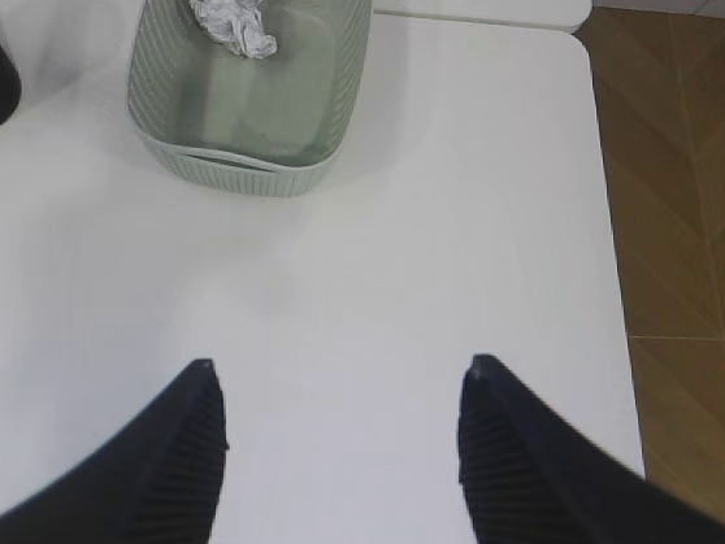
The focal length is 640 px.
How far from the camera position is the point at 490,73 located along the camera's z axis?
0.561 metres

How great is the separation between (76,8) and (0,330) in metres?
0.269

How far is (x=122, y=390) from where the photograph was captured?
17.61 inches

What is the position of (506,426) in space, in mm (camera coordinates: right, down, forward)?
(20, 22, 93)

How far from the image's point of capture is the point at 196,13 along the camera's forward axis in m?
0.478

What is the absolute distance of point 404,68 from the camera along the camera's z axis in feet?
1.802

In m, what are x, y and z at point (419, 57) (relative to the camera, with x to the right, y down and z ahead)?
(0.050, -0.188, 0.554)

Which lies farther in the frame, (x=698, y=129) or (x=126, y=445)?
(x=698, y=129)

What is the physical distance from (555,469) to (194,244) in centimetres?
43.0

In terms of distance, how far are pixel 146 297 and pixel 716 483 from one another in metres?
1.165

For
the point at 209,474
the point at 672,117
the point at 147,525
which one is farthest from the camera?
the point at 672,117

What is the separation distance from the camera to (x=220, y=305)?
0.473 metres

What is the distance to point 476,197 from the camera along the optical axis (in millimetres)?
528

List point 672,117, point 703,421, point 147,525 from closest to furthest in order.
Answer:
point 147,525 < point 703,421 < point 672,117

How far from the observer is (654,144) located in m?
1.379

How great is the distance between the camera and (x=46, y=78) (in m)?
0.497

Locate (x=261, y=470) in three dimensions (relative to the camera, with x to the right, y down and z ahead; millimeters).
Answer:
(-70, 137, 449)

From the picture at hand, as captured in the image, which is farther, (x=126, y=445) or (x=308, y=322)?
(x=308, y=322)

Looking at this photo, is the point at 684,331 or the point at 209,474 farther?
the point at 684,331

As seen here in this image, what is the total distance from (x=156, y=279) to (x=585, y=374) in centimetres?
33.4

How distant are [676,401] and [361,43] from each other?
1.062 metres

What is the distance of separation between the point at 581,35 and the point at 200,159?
124.3 centimetres

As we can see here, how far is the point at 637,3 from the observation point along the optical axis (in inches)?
57.06
